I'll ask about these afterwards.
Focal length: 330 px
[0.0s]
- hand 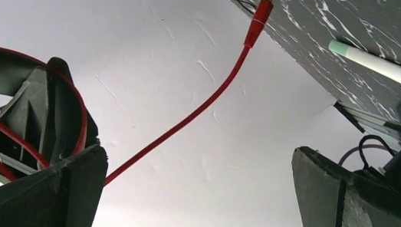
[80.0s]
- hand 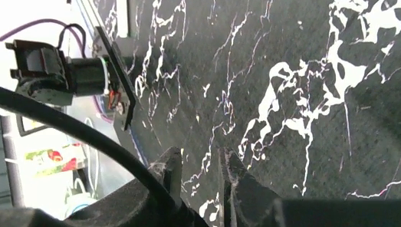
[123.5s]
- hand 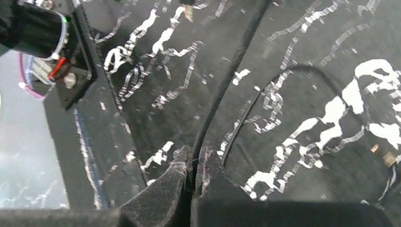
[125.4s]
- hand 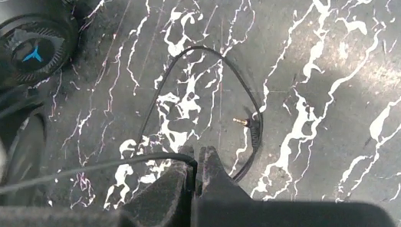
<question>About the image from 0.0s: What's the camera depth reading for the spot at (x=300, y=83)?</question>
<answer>The spot at (x=300, y=83) has a depth from the camera of 28.5 inches.</answer>
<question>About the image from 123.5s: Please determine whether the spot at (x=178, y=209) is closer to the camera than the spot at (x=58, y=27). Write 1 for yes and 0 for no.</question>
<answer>1</answer>
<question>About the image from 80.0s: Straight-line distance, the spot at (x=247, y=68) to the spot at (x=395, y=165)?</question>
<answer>Measured point to point, the spot at (x=247, y=68) and the spot at (x=395, y=165) are 5.0 inches apart.</answer>
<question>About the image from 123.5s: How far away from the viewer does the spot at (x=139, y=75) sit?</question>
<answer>The depth at the spot at (x=139, y=75) is 13.5 inches.</answer>
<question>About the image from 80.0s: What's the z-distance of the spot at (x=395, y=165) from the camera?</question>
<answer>The camera sees the spot at (x=395, y=165) at a depth of 6.5 inches.</answer>
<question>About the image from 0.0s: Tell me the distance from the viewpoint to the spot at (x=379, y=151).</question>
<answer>Seen from the camera, the spot at (x=379, y=151) lies at a depth of 28.5 inches.</answer>
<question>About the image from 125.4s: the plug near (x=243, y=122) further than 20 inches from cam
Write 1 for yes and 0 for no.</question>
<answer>0</answer>
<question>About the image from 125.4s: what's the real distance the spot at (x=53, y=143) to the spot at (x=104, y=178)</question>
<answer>The spot at (x=104, y=178) lies at a distance from the spot at (x=53, y=143) of about 2.8 inches.</answer>
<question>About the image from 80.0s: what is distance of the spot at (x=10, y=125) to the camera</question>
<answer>The distance from the camera to the spot at (x=10, y=125) comes out to 104.8 inches.</answer>
